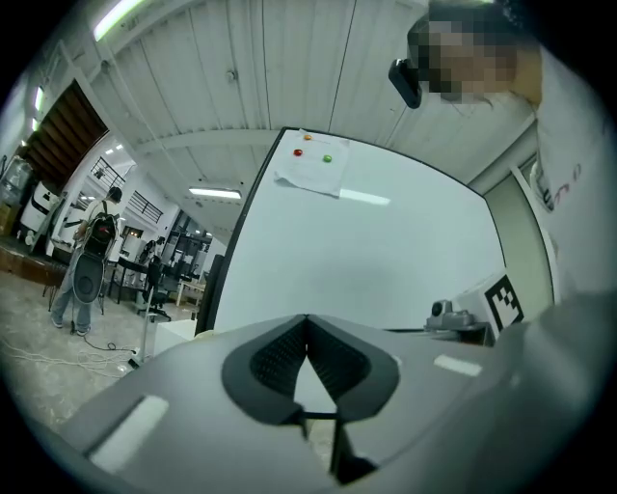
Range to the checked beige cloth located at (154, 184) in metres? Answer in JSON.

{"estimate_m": null}

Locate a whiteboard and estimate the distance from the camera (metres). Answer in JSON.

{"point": [366, 261], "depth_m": 0.311}

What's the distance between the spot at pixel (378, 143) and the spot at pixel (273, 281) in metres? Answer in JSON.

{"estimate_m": 1.732}

